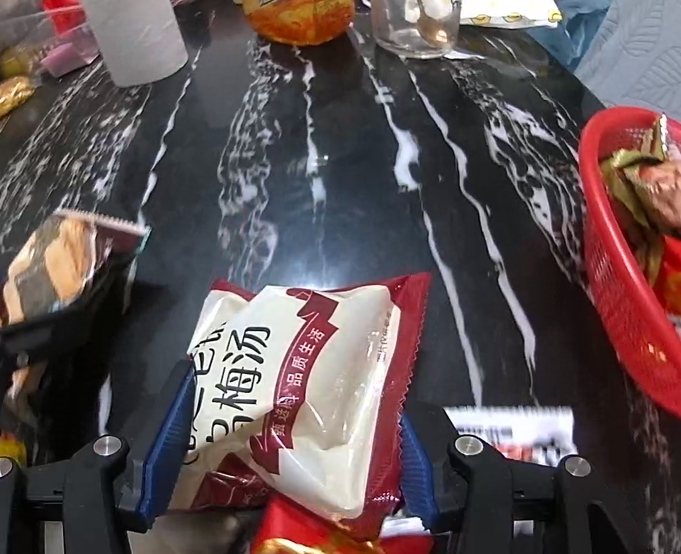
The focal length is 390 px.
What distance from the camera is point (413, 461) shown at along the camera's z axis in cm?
8.2

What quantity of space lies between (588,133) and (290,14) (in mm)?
247

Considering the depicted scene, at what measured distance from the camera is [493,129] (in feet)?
0.75

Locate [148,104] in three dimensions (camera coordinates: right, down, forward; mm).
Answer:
(-150, -140, 261)

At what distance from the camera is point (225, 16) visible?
35.9cm

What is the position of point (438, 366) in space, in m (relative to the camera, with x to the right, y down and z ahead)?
(0.040, 0.035, 0.149)

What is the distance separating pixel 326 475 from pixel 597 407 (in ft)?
0.41

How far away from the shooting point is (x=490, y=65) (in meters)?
0.28

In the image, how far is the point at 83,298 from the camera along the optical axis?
0.430 feet

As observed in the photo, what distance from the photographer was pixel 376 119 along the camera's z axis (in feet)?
0.76

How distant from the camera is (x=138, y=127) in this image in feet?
0.80

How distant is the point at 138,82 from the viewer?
0.28 meters

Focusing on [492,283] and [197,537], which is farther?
[492,283]

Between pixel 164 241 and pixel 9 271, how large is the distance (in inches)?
3.27

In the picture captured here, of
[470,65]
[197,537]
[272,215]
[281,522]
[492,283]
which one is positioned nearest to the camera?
[281,522]

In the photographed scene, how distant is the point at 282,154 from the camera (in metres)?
0.22

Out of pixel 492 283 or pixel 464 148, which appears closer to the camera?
pixel 492 283

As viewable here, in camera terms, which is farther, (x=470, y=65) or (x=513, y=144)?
(x=470, y=65)

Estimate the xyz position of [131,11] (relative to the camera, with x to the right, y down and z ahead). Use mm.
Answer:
(-159, -215, 222)

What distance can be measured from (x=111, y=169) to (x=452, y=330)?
22.9cm

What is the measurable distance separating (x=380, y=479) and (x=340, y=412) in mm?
22

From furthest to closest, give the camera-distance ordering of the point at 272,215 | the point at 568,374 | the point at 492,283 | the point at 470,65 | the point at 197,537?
the point at 470,65 → the point at 272,215 → the point at 492,283 → the point at 568,374 → the point at 197,537
